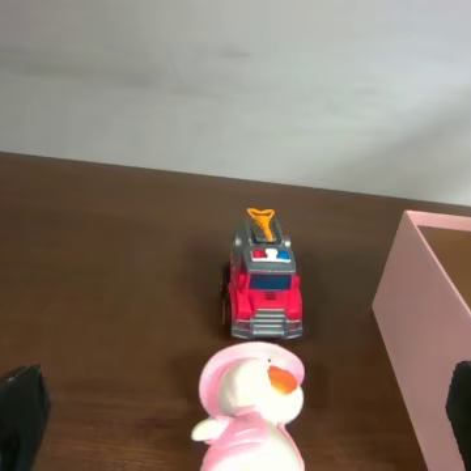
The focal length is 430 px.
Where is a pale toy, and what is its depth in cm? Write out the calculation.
Location: (254, 372)
Edge pixels: (203, 406), (301, 406)
Apparent size = 301 − 203 = 98 px
True size ≈ 5.9 cm
Depth = focal length × true size / apparent size = 430 × 5.9 / 98 = 25.9 cm
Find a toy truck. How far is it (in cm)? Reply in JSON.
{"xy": [259, 280], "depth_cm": 31.4}
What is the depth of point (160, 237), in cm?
46.7
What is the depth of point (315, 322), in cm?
37.4
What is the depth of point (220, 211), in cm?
53.5
